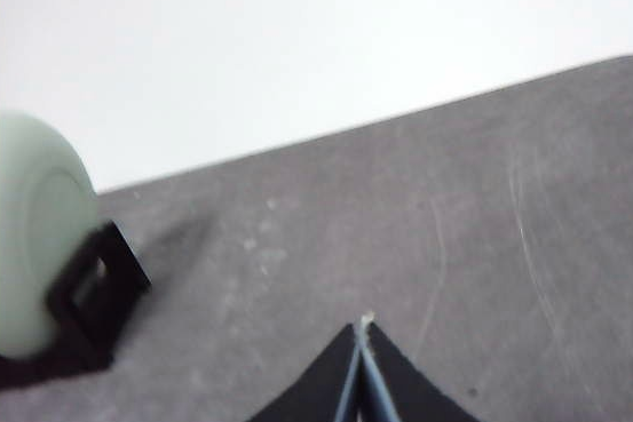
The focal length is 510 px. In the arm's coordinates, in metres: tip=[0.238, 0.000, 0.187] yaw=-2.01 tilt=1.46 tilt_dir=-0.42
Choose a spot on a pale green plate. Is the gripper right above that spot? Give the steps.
Pale green plate: at (29, 244)
Going straight down, the gripper lands: below the picture
Gap right in the picture ~ -0.260 m
Gap up in the picture ~ 0.231 m
Picture right, in the arm's axes = (cos(yaw), sin(yaw)) = (cos(-2.01), sin(-2.01)) = (-0.425, -0.905)
Picture up, in the arm's axes = (-sin(yaw), cos(yaw)) = (0.905, -0.425)
Move = gap right * picture right + gap up * picture up = -0.260 * (-0.425, -0.905) + 0.231 * (0.905, -0.425) = (0.320, 0.137) m
New position = tip + move = (0.238, 0.000) + (0.320, 0.137) = (0.558, 0.137) m
Length of the move = sqrt(0.320**2 + 0.137**2) = 0.348 m
Lined up (within 0.02 m)? 0.348 >= 0.02, so no
